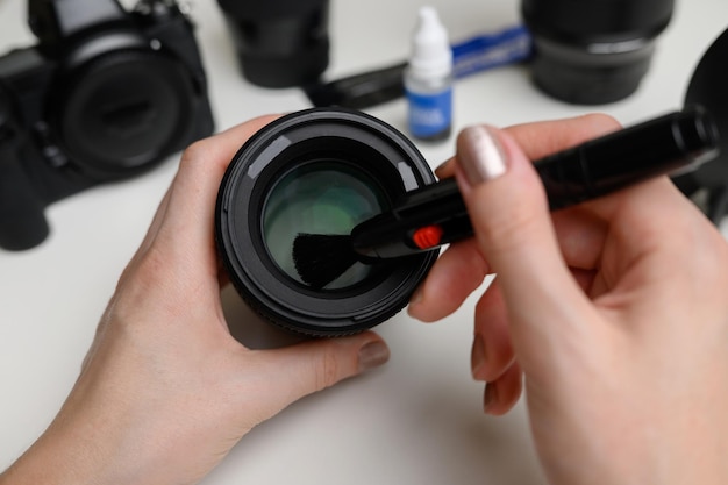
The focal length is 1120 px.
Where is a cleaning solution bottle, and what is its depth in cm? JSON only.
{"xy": [429, 79], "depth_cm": 48.1}
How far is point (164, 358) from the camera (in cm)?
36.8
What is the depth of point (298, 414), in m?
0.406
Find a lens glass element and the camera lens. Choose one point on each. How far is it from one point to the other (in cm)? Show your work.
Lens glass element: pixel (319, 211), depth: about 40.8 cm
Camera lens: pixel (318, 201), depth: about 40.8 cm
Offset across the image: about 0.3 cm
Depth offset = 40.8 - 40.8 = 0.0 cm
Straight-line distance = sqrt(offset across the image^2 + depth offset^2) = sqrt(0.3^2 + 0.0^2) = 0.3 cm
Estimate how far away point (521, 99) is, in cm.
52.3
